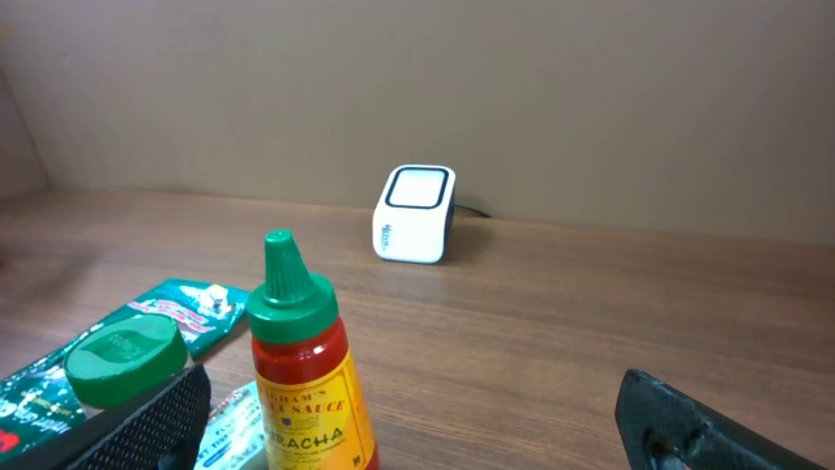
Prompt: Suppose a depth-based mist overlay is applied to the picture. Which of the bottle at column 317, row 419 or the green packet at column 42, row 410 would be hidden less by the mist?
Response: The bottle.

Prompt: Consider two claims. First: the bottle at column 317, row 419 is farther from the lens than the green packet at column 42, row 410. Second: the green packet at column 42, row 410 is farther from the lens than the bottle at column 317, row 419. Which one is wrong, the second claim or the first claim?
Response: The first claim.

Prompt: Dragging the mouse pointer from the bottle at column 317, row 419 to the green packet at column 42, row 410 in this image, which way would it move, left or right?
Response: Left.

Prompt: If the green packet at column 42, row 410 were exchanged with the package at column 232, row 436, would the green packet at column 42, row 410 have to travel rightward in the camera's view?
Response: Yes.

